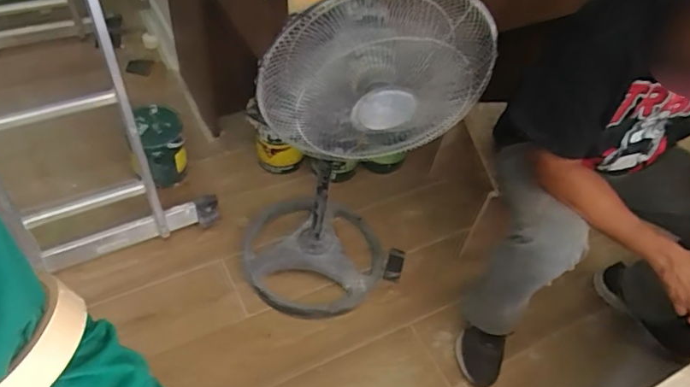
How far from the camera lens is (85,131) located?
171.0 cm

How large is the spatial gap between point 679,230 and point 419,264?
66.7cm

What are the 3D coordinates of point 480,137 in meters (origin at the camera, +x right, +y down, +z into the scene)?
(0.351, -0.147, 1.392)

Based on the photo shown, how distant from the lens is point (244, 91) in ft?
5.38

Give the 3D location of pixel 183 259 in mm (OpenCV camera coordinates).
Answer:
(-471, 191, 1519)

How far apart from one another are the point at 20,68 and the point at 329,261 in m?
1.57

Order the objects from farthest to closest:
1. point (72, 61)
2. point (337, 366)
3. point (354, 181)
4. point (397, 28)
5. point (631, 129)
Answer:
point (72, 61) → point (354, 181) → point (337, 366) → point (631, 129) → point (397, 28)

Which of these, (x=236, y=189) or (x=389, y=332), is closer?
(x=389, y=332)

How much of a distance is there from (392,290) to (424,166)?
1.496 feet

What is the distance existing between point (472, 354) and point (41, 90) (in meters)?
1.92

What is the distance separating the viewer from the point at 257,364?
1.24 metres

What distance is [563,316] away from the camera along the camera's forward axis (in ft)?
4.97

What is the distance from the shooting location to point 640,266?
57.94 inches

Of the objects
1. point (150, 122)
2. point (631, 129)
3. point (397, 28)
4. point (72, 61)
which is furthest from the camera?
point (72, 61)

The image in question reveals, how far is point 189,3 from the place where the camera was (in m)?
1.61

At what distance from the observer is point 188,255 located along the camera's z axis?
152.7cm

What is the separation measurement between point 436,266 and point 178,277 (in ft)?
2.48

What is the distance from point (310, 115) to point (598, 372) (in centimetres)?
105.8

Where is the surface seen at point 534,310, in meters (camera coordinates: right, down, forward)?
(0.548, 0.339, 1.538)

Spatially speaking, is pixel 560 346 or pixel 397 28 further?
pixel 560 346

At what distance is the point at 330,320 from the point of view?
1.37 meters

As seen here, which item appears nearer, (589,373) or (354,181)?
(589,373)

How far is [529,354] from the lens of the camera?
1445 millimetres
